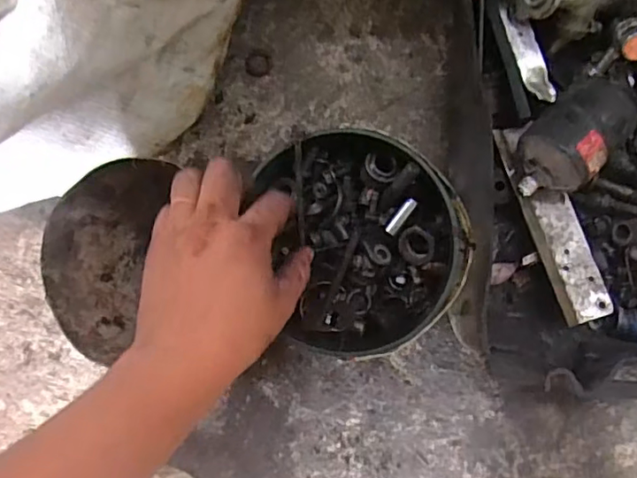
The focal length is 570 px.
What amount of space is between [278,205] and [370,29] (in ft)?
1.071

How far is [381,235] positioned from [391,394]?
0.239 meters

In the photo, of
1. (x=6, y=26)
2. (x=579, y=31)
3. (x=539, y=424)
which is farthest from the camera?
(x=539, y=424)

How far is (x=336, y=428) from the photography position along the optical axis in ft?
2.081

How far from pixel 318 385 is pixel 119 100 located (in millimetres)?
362

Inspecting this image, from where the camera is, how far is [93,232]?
1.798ft

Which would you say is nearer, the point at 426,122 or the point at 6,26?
the point at 6,26

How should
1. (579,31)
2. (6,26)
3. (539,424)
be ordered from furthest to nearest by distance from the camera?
1. (539,424)
2. (579,31)
3. (6,26)

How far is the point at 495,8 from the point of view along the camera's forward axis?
0.557 m

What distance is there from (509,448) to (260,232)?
16.16 inches

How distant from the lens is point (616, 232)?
0.551 meters

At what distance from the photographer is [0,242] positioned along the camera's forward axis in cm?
70.8

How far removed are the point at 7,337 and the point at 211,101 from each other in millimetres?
372

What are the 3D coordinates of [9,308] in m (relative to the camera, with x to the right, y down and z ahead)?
(-0.370, 0.083, 0.702)

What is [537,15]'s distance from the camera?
1.712ft

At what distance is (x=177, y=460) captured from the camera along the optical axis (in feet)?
2.151

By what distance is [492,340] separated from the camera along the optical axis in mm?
581

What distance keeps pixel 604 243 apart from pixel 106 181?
18.78 inches

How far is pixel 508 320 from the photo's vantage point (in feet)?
1.911

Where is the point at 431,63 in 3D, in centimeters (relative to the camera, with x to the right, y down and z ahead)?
(12.2, -19.0, 61.1)

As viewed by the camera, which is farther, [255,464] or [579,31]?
[255,464]

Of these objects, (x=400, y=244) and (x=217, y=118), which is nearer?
(x=400, y=244)

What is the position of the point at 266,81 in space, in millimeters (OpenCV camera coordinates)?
(-58, -177, 644)
